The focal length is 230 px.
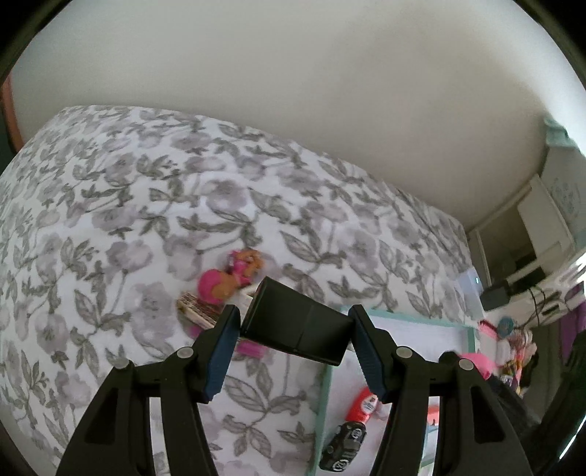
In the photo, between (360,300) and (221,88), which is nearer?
(360,300)

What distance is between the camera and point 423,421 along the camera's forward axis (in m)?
0.042

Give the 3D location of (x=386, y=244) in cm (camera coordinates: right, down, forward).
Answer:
(15.0, -1.2, 33.8)

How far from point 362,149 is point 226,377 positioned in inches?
18.84

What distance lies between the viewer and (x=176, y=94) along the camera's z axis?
36.5cm

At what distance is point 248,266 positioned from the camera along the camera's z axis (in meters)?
0.245

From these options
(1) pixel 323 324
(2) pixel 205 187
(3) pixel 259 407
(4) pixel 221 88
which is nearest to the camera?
(1) pixel 323 324

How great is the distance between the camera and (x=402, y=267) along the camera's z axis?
33.7cm

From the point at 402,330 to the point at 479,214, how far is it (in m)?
0.486

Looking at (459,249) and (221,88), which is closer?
(221,88)

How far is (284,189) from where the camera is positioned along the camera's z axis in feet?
1.129

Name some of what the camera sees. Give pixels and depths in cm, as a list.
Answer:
- plain cream wall [293,92]: 36.0 cm
- bed [110,220]: 23.1 cm

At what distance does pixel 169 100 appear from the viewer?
0.377 m

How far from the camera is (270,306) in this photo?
9.5cm

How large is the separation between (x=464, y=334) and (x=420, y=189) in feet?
1.159

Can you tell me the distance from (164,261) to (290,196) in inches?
8.09

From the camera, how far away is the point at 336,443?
173mm

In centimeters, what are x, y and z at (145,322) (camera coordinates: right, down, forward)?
(-16.3, 7.9, 20.3)
